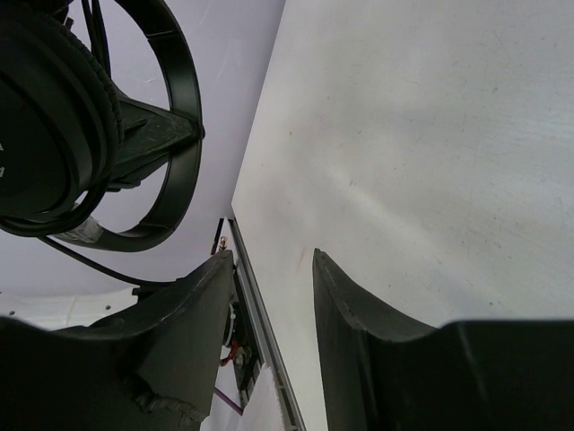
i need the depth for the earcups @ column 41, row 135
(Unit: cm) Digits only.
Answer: 10.7
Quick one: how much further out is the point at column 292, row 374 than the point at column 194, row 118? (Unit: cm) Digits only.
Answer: 11.2
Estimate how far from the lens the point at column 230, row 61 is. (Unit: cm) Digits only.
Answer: 67.6
